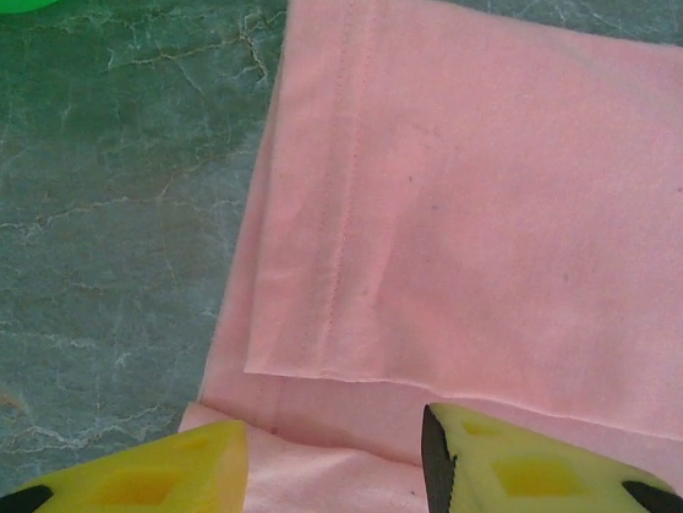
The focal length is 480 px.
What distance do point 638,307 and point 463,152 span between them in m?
0.068

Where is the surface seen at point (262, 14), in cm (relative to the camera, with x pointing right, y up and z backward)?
(-2.4, 7.3, -14.3)

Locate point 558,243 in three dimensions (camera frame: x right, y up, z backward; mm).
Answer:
(63, 4, -142)

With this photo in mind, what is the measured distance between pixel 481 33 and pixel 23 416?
0.186 meters

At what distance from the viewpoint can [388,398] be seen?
14.6 centimetres

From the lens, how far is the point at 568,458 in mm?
70

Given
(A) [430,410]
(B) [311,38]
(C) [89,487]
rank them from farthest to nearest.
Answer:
(B) [311,38] → (A) [430,410] → (C) [89,487]

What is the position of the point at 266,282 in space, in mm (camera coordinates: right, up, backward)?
(-22, -8, -141)

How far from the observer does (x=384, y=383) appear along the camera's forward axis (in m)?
0.146

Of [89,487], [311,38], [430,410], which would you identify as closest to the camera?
[89,487]

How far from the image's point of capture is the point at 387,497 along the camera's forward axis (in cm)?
14.7

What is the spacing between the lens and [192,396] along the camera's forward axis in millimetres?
149

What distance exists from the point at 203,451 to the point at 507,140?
116 millimetres

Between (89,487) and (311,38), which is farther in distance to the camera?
(311,38)

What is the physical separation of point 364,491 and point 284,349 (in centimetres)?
5.0

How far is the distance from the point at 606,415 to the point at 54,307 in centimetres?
17.2

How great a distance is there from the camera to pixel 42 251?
14.9cm

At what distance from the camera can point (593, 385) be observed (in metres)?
0.143

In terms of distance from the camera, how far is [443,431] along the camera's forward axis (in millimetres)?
80

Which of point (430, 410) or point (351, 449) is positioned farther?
point (351, 449)

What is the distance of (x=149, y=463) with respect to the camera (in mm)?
71

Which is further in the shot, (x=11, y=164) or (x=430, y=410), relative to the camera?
(x=11, y=164)

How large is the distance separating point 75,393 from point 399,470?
0.105m
